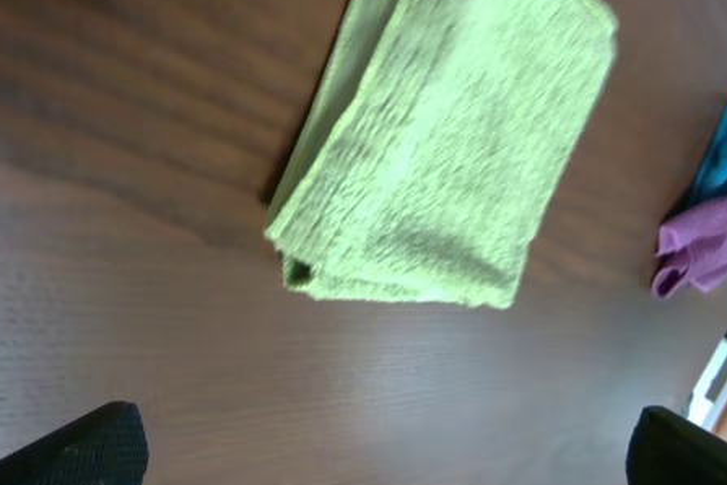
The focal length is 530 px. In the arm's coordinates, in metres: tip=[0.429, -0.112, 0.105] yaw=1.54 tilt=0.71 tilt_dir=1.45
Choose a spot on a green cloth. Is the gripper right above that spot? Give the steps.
Green cloth: pixel (472, 54)
Where the gripper would land: (148, 212)
Offset right in the picture ≈ 0.127 m
Offset up in the picture ≈ 0.039 m
Picture right, in the arm's axes = (cos(yaw), sin(yaw)) = (cos(1.54), sin(1.54)) = (0.031, 1.000)
Picture up, in the arm's axes = (-sin(yaw), cos(yaw)) = (-1.000, 0.031)
Move = offset right · picture right + offset up · picture up = 0.127 · (0.031, 1.000) + 0.039 · (-1.000, 0.031) = (-0.035, 0.128) m
New position = tip + move = (0.429, -0.112) + (-0.035, 0.128) = (0.394, 0.016) m
Length of the move = √((-0.035)² + 0.128²) = 0.133 m
Lined up (within 0.02 m)? 0.133 ≥ 0.02, so no
